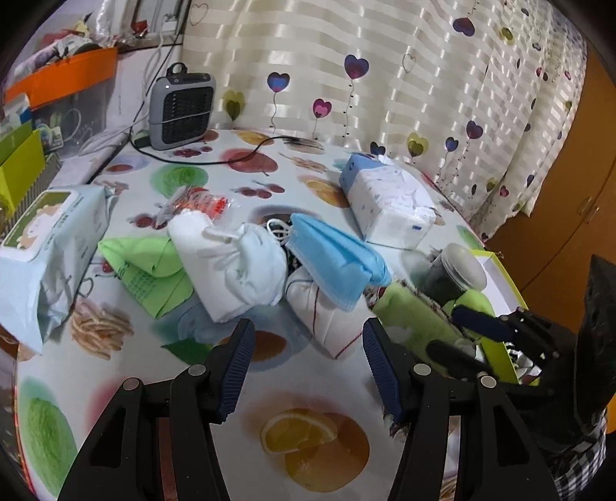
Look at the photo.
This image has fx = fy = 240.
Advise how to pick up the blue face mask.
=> Pinch a raised fold of the mask gently and lift it straight up so the cloths beneath stay in place.
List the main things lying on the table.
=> Folded cloths, blue face mask, wipes pack, tissue box, small grey fan or heater, lidded container.
Give me the depth of the rolled white towel at (320, 319).
=> In this image, the depth of the rolled white towel at (320, 319) is roughly 163 millimeters.
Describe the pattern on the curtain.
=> The pale curtain has shiny horizontal bands and colourful heart-shaped balloons on strings.
distance camera the green cloth at (149, 265)
=> Along the camera's viewing axis, the green cloth at (149, 265) is 163 millimeters out.
